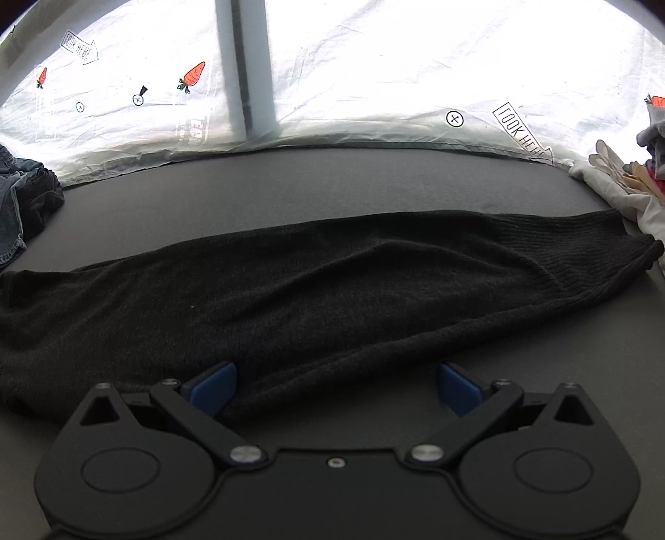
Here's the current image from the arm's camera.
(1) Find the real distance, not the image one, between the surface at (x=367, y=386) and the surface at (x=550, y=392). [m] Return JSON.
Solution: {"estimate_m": 0.105}
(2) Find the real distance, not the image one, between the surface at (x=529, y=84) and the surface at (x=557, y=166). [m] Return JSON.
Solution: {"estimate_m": 0.147}
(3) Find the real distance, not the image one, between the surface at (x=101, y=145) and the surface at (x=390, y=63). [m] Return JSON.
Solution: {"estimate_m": 0.615}
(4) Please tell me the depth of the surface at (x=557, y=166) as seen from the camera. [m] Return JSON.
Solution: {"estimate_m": 0.399}
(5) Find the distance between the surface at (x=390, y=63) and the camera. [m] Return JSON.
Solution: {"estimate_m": 0.361}
